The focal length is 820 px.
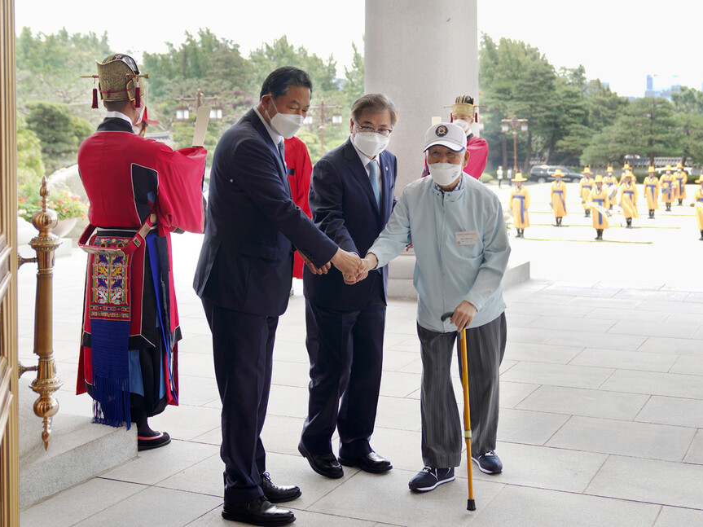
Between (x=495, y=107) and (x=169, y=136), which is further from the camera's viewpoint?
(x=495, y=107)

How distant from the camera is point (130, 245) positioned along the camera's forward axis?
13.0 feet

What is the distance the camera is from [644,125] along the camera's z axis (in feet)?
146

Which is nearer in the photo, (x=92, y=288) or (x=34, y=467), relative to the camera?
(x=34, y=467)

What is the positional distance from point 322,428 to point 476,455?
2.44 feet

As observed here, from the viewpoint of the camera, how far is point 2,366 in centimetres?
166

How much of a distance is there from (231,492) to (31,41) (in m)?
36.3

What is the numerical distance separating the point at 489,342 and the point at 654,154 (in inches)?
1743

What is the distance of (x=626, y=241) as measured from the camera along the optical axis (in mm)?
18227

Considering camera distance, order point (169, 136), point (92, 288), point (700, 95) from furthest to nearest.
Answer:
point (700, 95) > point (169, 136) > point (92, 288)

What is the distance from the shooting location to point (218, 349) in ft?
11.0

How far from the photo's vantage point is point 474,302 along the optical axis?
11.3 ft

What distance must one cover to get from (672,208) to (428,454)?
99.6 ft

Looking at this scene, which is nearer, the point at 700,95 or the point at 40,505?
the point at 40,505

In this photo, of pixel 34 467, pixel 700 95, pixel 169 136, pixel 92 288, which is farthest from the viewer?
pixel 700 95

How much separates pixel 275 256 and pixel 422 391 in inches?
38.0

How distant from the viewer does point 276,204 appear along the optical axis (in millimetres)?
3227

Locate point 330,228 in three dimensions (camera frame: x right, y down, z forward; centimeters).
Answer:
(-10, -16, 372)

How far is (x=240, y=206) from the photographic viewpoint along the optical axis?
10.8ft

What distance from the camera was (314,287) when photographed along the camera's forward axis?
381cm

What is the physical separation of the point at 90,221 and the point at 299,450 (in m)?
1.55

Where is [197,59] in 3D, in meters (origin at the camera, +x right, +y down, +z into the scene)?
(-7.14, -9.44, 38.14)

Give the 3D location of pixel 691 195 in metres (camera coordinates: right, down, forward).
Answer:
(15.28, -3.08, 37.16)
